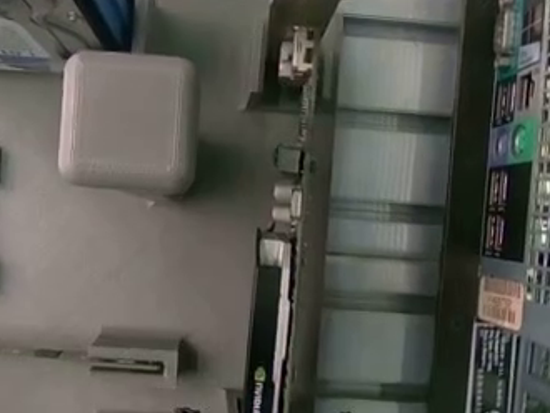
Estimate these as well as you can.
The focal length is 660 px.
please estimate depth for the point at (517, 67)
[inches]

10.3

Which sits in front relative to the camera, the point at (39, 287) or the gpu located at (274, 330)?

gpu located at (274, 330)

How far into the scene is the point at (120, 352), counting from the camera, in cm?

25.4

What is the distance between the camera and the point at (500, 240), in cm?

26.4

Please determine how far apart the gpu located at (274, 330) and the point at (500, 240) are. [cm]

10.9

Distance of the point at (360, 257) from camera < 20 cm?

no

